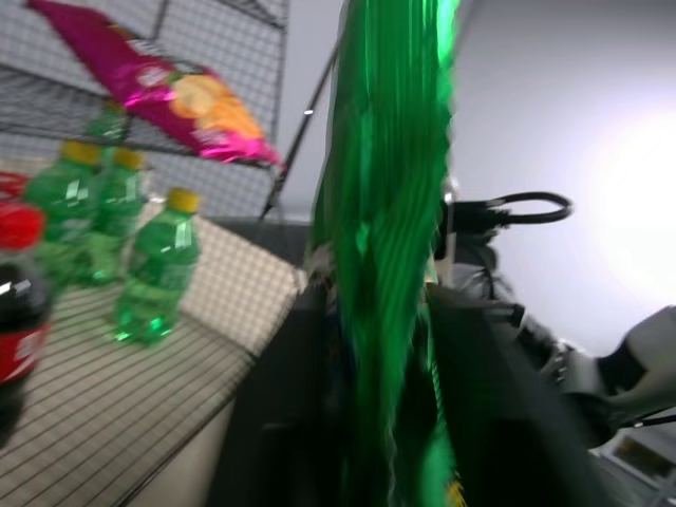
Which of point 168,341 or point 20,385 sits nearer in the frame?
point 20,385

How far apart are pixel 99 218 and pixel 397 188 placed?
0.42 meters

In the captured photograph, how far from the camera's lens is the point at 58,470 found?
0.847ft

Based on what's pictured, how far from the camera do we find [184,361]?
0.41 metres

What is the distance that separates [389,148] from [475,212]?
16.8cm

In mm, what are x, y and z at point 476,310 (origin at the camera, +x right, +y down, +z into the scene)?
(25, 10, 75)

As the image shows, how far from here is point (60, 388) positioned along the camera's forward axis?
1.026 feet

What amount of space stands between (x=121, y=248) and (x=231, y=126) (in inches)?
7.86

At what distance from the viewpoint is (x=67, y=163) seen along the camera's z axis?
1.159 feet

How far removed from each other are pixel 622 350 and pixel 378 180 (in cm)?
41.6

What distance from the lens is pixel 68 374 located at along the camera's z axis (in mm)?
328

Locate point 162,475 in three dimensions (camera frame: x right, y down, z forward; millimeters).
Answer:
(-122, 151, 283)

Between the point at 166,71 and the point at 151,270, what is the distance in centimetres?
16.8

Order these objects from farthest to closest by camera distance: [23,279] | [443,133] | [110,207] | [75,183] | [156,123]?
[110,207], [75,183], [156,123], [23,279], [443,133]

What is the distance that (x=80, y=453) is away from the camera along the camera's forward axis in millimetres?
274

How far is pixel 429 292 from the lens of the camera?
0.261ft

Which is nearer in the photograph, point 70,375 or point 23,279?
point 23,279

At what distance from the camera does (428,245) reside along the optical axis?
68 mm

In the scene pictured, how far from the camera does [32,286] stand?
8.98 inches

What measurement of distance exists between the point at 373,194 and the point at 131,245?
35.3 centimetres

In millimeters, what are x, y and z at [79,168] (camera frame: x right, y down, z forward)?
(-227, -77, 358)

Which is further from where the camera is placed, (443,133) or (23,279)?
(23,279)

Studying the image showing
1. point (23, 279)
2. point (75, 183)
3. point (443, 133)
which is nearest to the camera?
point (443, 133)
